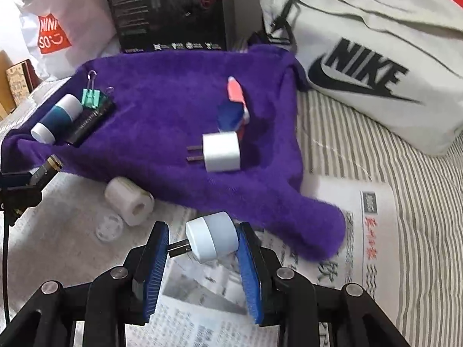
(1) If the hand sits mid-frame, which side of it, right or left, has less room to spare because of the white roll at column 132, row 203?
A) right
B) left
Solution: B
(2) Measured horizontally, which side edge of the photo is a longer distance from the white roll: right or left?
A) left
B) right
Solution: B
